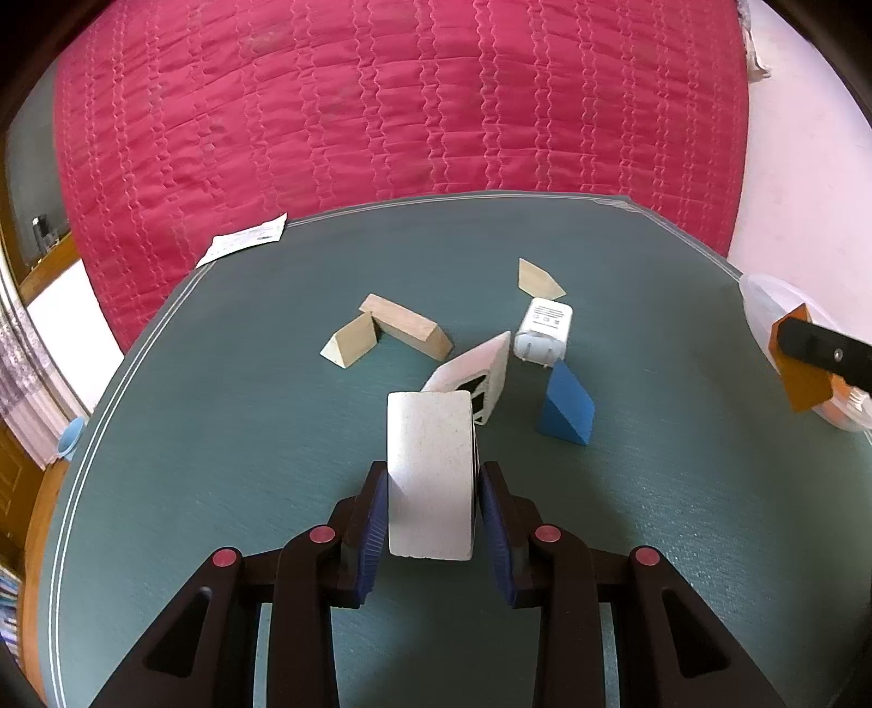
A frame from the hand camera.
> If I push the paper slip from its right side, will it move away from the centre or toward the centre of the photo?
away from the centre
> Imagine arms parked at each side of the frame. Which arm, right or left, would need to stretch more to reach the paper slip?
right
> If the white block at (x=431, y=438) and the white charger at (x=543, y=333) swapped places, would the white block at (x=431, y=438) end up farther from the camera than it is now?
yes
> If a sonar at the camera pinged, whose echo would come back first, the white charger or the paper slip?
the white charger
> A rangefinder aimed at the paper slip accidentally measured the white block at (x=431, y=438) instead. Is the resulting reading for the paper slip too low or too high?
too low
